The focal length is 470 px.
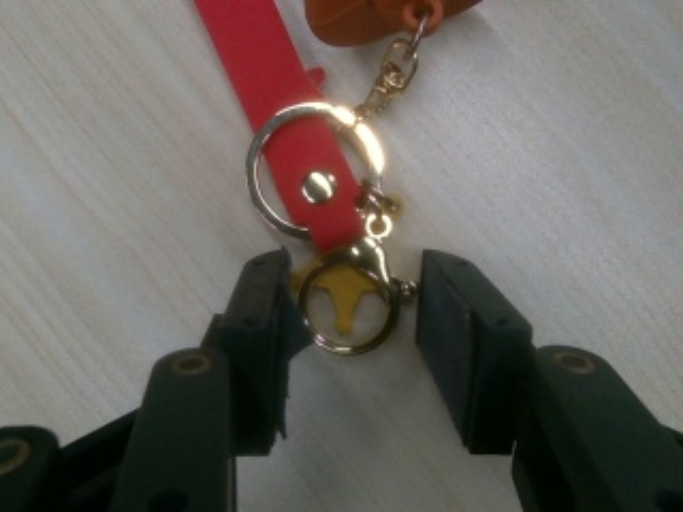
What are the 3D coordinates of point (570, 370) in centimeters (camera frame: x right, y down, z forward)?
(3.2, 1.6, 6.7)

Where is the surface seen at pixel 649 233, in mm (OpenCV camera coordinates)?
(69, -5, 108)

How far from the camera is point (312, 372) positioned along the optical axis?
11.4 centimetres

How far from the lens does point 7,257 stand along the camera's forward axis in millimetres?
114

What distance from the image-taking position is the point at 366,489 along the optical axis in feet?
0.379

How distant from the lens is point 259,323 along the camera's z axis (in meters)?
0.069

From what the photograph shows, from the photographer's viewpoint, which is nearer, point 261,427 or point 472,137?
point 261,427

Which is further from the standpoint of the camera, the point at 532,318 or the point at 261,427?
the point at 532,318

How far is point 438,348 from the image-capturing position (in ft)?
0.276

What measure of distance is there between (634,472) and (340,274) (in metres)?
0.070

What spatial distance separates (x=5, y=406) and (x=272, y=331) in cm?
9.7

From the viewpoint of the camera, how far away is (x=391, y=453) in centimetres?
11.5

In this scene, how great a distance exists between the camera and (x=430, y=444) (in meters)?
0.114

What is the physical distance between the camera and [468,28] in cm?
10.7

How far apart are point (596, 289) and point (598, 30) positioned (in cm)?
5.8

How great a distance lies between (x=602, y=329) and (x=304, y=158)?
0.079 metres

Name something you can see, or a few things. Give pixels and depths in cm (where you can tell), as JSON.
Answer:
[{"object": "gold ring", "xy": [314, 169]}, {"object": "red strap", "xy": [274, 73], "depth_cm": 10.1}, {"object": "gold clasp", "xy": [351, 297], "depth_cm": 11.0}]
